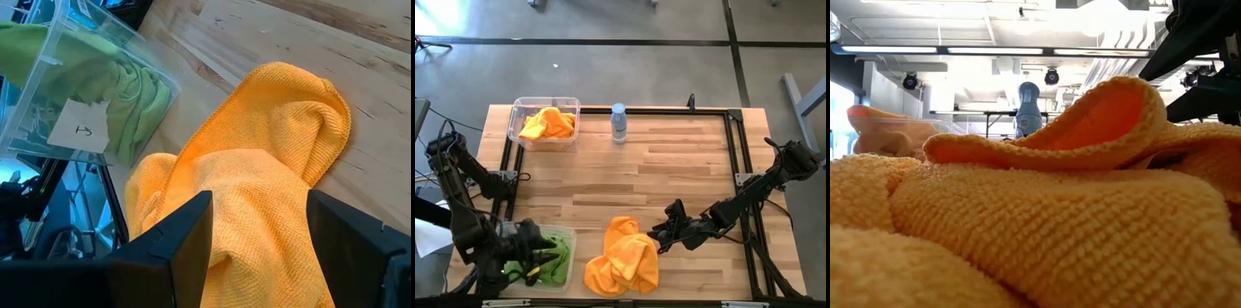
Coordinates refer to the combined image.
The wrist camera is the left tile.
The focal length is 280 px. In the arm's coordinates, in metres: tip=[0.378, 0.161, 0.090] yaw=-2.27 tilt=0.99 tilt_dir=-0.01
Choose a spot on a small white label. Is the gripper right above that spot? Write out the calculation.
Small white label: pixel (79, 131)
Where the gripper would land: (360, 221)
Offset right in the image ~ -0.267 m
Offset up in the image ~ 0.113 m
Image right, in the arm's axes = (cos(yaw), sin(yaw)) = (cos(-2.27), sin(-2.27)) = (-0.644, -0.765)
Image up, in the arm's axes = (-sin(yaw), cos(yaw)) = (0.765, -0.644)
Move = offset right * image right + offset up * image up = -0.267 * (-0.644, -0.765) + 0.113 * (0.765, -0.644) = (0.258, 0.131) m
Target = tip + move = (0.378, 0.161) + (0.258, 0.131) = (0.636, 0.292) m
Distance to move = sqrt(0.258**2 + 0.131**2) = 0.289 m
Lined up (within 0.02 m)? 0.289 >= 0.02, so no
